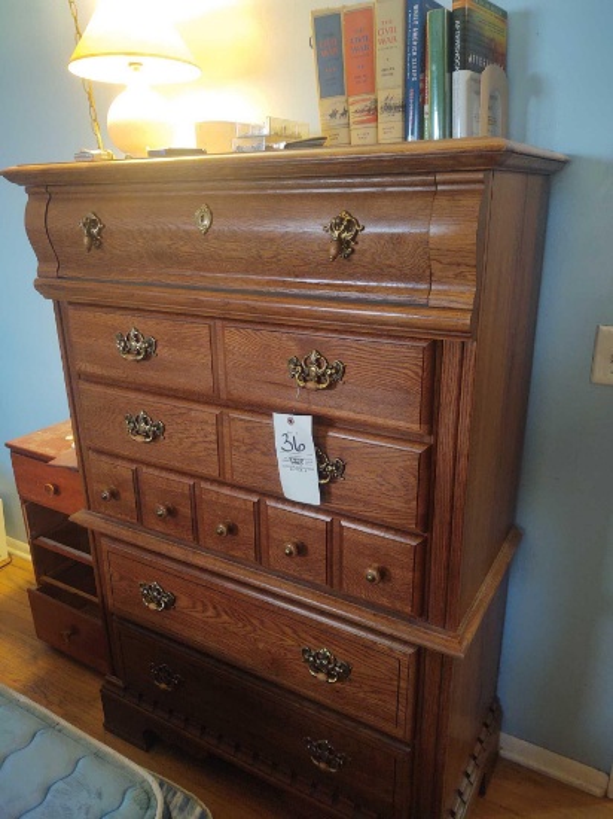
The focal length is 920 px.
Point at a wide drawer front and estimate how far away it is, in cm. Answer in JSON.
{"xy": [250, 236], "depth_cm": 157.5}
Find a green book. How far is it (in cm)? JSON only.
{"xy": [439, 73], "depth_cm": 162.0}
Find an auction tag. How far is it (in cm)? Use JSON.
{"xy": [296, 457], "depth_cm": 164.8}
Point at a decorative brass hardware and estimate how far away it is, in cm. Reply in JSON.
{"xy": [316, 371], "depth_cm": 158.1}
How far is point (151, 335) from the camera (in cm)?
176.4
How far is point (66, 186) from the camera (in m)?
1.762
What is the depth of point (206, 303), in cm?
165.2
